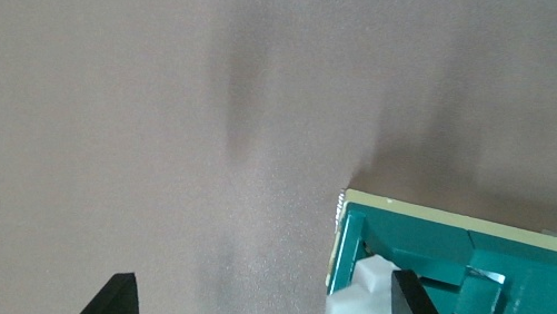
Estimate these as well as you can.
Q: How much space is there between your fingertips and the switch? Roughly is fine.
A: 8 centimetres
Q: Side of the handle with respect to the end effector: left or right?
A: right
